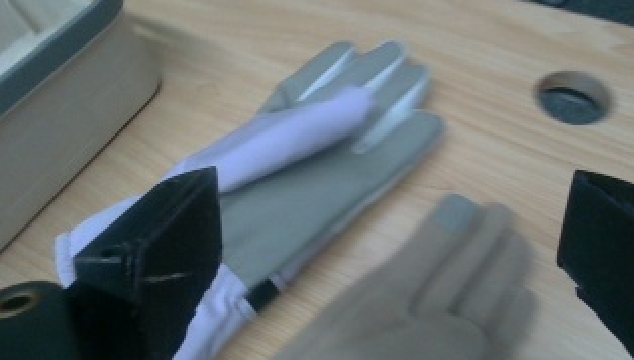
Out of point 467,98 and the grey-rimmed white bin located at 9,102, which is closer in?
The grey-rimmed white bin located at 9,102 is closest.
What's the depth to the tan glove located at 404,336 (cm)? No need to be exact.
Depth: 22 cm.
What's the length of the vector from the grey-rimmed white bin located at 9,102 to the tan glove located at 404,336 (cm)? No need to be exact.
Roughly 25 cm in a straight line.
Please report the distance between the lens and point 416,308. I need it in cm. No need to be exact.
23 cm.
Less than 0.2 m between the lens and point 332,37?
No
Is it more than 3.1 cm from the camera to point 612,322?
Yes
